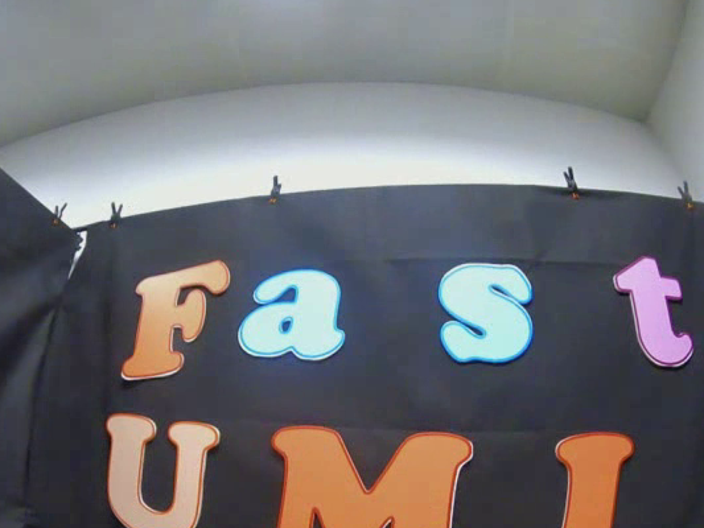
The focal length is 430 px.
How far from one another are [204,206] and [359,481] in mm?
773

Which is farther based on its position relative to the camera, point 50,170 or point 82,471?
point 50,170

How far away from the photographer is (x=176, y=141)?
50.99 inches

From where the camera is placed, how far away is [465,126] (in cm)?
121.0

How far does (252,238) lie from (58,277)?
1.924 feet

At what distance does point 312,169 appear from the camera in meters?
1.138

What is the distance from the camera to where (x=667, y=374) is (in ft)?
1.920

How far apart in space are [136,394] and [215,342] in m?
0.213

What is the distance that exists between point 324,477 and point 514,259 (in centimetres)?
54.5

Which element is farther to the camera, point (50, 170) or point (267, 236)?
point (50, 170)

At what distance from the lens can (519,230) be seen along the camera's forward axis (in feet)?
2.594

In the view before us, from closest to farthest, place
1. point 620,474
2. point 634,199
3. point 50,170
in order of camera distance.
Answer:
point 620,474 → point 634,199 → point 50,170

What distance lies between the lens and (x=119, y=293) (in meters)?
0.904

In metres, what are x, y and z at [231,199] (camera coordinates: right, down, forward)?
(-0.274, -0.181, 0.985)

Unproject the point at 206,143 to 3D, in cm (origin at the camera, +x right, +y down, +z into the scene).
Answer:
(-43.4, -45.5, 126.5)

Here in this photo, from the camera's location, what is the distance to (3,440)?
66.4cm

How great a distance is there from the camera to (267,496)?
1.953ft

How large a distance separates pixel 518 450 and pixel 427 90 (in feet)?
4.146

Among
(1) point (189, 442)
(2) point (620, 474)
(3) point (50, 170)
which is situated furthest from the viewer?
(3) point (50, 170)

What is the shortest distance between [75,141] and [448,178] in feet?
4.701

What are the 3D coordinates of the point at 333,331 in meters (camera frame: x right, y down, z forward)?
(-0.032, 0.134, 0.737)

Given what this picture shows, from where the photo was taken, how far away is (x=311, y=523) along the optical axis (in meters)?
0.557

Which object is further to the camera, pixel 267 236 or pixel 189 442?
pixel 267 236
